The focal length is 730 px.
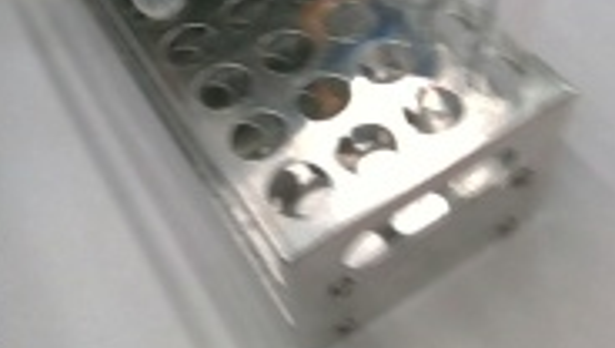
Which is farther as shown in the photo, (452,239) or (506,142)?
(452,239)

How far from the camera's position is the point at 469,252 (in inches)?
10.55

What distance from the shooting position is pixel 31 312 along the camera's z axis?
0.274 meters

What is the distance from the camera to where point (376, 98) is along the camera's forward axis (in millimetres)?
221

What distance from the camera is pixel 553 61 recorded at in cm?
31.9

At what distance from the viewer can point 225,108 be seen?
0.226 metres

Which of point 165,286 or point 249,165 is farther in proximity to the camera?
point 165,286

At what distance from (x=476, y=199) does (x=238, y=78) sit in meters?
0.085

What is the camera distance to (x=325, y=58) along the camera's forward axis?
0.759 ft

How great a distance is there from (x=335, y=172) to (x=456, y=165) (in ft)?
0.113

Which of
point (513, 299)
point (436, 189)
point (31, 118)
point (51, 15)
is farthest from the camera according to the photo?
point (51, 15)

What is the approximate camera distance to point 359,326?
25.9 cm

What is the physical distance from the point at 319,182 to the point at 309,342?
67 millimetres

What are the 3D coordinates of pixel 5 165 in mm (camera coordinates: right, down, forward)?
(-134, -4, 313)

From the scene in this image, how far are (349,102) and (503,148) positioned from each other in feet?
0.157

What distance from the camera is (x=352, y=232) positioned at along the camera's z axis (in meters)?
0.205

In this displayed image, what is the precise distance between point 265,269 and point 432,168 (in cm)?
6.4

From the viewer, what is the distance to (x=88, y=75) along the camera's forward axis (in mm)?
339

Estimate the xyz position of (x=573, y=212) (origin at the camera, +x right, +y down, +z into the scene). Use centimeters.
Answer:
(9.8, 1.4, 27.8)

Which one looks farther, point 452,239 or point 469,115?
point 452,239

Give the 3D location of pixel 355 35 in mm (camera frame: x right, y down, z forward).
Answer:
(15, -45, 237)

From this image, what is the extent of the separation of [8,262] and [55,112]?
7.7 cm

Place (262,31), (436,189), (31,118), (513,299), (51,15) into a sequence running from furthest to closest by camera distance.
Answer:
(51,15)
(31,118)
(513,299)
(262,31)
(436,189)
